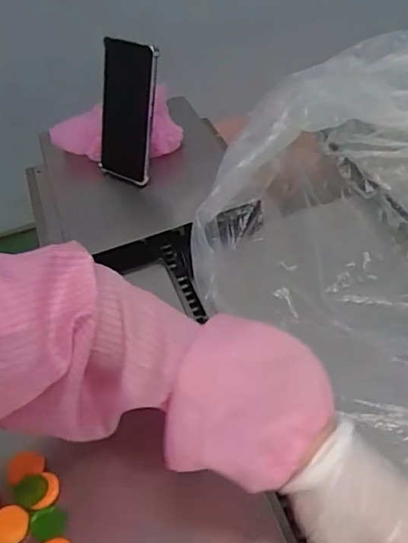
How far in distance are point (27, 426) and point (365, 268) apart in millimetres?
354

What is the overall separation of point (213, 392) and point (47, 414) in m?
0.157

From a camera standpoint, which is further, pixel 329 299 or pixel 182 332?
pixel 329 299

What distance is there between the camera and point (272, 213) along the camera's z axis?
624 millimetres

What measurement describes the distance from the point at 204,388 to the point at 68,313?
10.4cm

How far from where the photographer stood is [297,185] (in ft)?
2.112

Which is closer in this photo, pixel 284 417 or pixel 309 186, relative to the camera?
pixel 284 417

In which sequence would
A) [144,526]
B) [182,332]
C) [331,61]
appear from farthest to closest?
[331,61] → [144,526] → [182,332]

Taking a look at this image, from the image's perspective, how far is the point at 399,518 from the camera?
30.2 centimetres

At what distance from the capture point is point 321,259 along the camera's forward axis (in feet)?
1.852

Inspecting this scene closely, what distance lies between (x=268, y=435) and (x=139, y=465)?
0.191 metres

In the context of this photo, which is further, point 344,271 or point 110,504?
point 344,271

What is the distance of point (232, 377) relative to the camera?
0.322 m

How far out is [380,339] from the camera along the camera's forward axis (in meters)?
0.491

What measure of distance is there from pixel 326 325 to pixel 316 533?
0.228 m

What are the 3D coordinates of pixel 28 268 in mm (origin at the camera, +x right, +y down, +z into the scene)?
(-113, -2, 345)

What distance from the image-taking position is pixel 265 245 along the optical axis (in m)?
0.601

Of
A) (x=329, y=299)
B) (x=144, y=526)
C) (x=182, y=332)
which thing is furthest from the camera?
(x=329, y=299)

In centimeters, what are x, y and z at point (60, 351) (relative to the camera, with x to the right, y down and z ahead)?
(-9.4, 5.2, 35.7)

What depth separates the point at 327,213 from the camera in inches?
24.17

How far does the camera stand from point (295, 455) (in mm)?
296

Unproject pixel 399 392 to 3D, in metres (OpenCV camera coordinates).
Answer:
(0.166, 0.103, 0.447)
